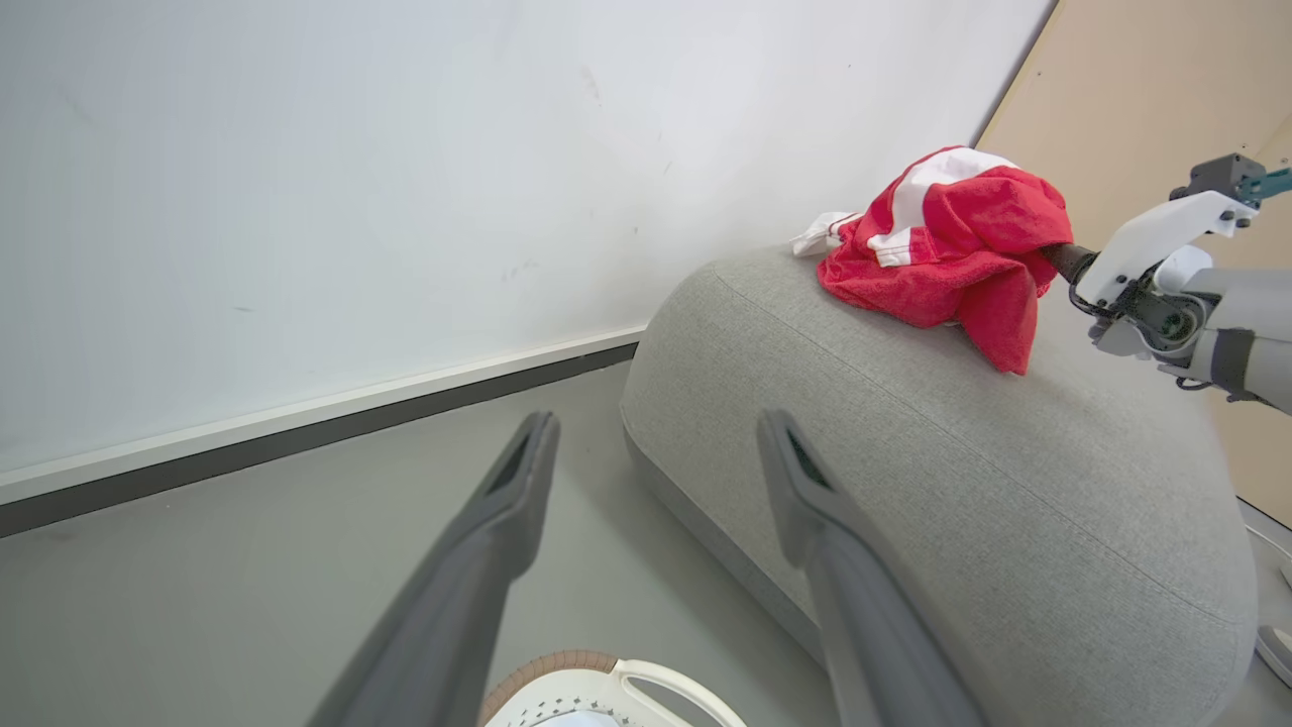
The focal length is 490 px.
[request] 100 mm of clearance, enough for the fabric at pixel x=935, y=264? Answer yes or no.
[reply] no
